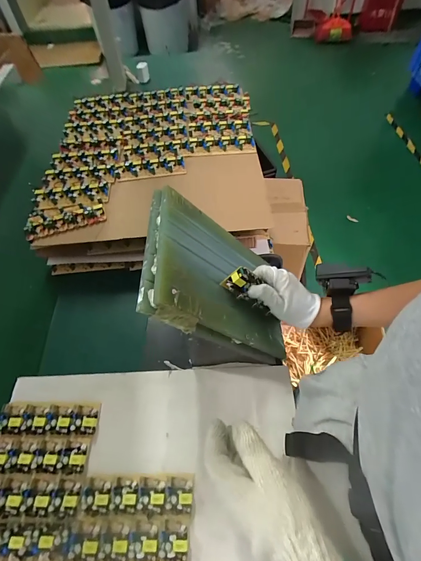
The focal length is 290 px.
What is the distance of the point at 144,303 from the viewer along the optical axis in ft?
0.986

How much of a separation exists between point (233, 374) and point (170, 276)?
0.671ft

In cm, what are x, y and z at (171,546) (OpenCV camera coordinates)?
(-4.4, 30.4, 33.7)

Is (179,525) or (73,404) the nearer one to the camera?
(179,525)

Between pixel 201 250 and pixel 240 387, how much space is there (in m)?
0.210

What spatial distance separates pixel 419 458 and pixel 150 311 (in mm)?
237

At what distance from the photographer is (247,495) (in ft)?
0.806

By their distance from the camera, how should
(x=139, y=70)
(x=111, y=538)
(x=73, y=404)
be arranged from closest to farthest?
1. (x=111, y=538)
2. (x=73, y=404)
3. (x=139, y=70)

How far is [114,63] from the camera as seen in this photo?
0.939 meters

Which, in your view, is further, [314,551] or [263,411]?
[263,411]

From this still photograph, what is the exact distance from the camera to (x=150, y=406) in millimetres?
430

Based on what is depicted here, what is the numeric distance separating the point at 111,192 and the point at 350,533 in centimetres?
57.9

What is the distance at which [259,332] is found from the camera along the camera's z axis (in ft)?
1.361

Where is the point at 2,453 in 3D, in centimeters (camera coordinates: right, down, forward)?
(-27.7, 23.0, 39.2)

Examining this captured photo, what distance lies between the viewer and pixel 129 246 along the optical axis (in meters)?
0.545

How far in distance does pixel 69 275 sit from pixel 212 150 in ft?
1.265

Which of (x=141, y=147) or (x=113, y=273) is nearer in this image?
(x=113, y=273)

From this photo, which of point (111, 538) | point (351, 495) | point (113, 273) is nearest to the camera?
point (351, 495)

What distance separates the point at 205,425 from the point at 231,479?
15.5 centimetres

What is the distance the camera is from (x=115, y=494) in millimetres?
365

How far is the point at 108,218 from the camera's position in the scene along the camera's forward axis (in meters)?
0.523

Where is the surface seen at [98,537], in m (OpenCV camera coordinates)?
(-0.131, 0.300, 0.343)

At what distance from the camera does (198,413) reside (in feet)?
1.382
